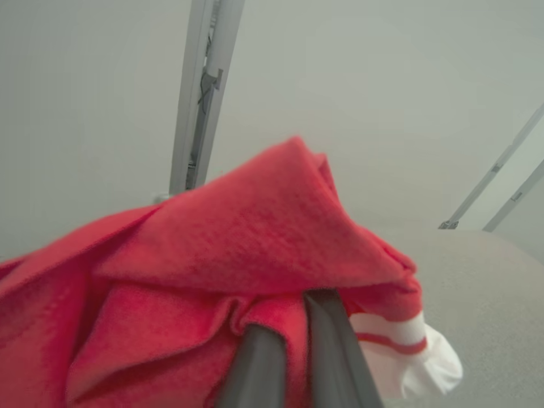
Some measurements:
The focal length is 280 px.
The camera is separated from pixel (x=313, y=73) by 56 centimeters.
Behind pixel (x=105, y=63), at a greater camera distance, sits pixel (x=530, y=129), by 34 centimeters.
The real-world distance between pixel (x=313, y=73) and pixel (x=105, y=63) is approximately 35 centimeters.
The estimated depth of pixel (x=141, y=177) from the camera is 57 centimeters.
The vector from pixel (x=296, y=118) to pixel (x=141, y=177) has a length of 33 centimeters.
